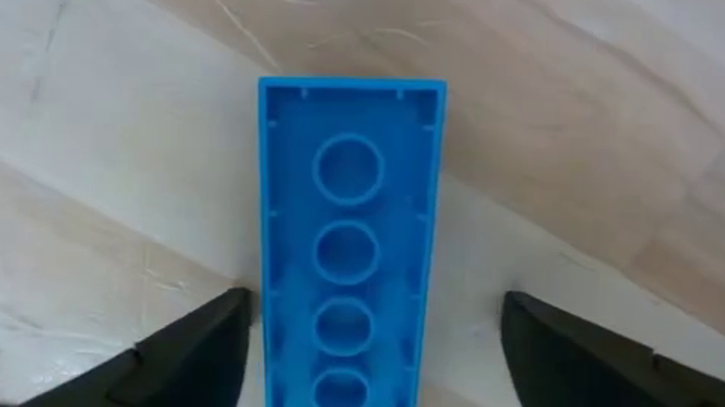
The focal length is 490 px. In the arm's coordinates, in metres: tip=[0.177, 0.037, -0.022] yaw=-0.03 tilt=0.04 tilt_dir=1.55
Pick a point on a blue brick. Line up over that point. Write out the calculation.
Blue brick: at (349, 276)
Spot straight below the gripper: (379, 310)
Gap right in the image ≈ -0.008 m
Gap up in the image ≈ 0.017 m
Image right, in the arm's axes = (cos(yaw), sin(yaw)) = (cos(-0.03), sin(-0.03)) = (1.000, -0.030)
Image up, in the arm's axes = (-sin(yaw), cos(yaw)) = (0.030, 1.000)
Move = gap right × image right + gap up × image up = -0.008 × (1.000, -0.030) + 0.017 × (0.030, 1.000) = (-0.007, 0.017) m
Target = tip + move = (0.177, 0.037) + (-0.007, 0.017) = (0.170, 0.054) m
Distance to move = √((-0.007)² + 0.017²) = 0.018 m
Lined up already (within 0.02 m)? 0.018 < 0.02, so yes
